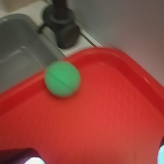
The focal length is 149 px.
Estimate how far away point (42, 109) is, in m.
0.17
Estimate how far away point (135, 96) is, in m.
0.19
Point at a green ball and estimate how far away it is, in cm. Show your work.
Location: (62, 79)
Opposite edges: (49, 65), (75, 91)
Span in pixels = √((75 - 49)² + (91 - 65)²) = 37 px
True span ≈ 4.1 cm
Distance = focal length × true span / span in pixels = 149 × 4.1 / 37 = 16.5 cm
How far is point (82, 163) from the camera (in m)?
0.15
